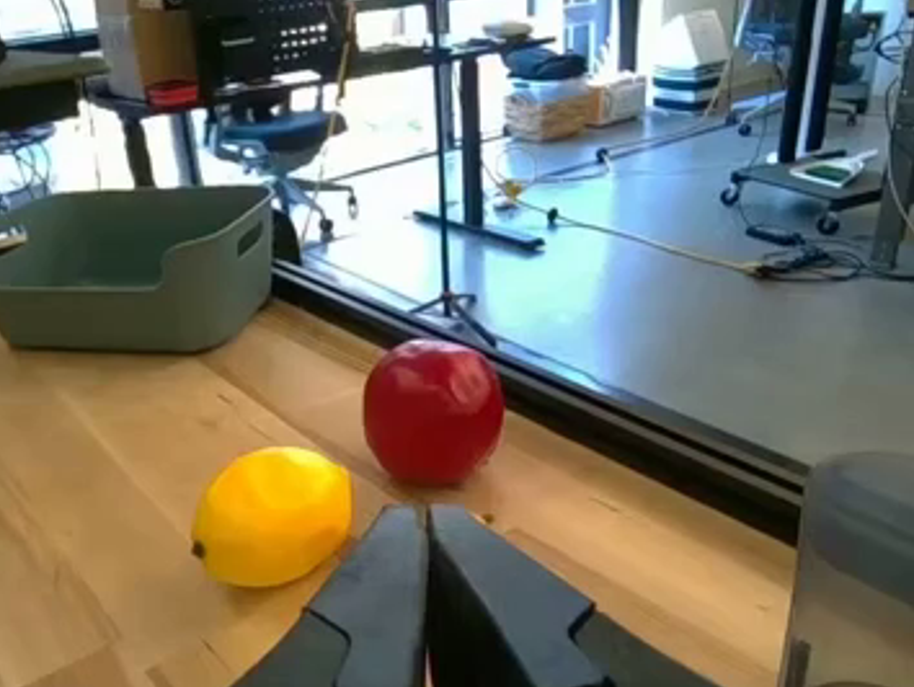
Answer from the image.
Trimming one side off the image so that the yellow fruit located at (274, 510) stays in, which side goes, the right or left? right
If the red fruit located at (435, 409) is tapped gently on its left side as the camera sees it, so it shifts a bit, are the yellow fruit located at (274, 510) and the red fruit located at (435, 409) closer together or further apart afterwards? further apart
